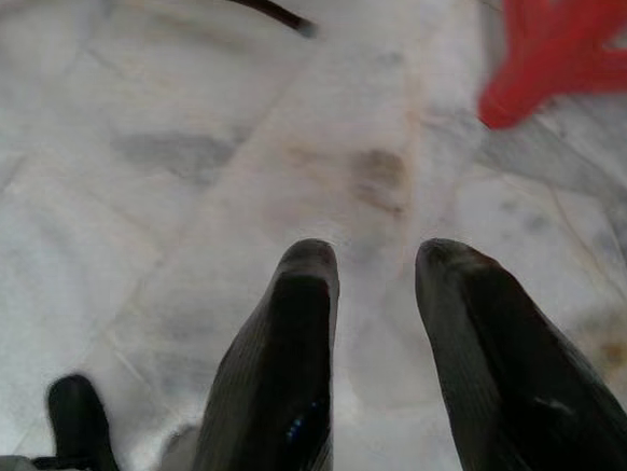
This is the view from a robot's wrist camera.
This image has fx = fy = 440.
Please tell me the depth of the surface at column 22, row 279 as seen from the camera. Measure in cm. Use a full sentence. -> Relative to the camera, the surface at column 22, row 279 sits at a depth of 67.1 cm.
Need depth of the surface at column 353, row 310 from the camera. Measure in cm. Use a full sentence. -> The surface at column 353, row 310 is at a depth of 66.6 cm.
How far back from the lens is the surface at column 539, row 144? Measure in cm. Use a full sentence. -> In camera coordinates, the surface at column 539, row 144 has a depth of 70.3 cm.
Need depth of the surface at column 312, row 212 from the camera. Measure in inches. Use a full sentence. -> The surface at column 312, row 212 lies at roughly 26.9 in from the camera.
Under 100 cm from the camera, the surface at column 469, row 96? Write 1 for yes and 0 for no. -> 1
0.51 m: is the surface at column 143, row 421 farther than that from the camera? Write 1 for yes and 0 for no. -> 1
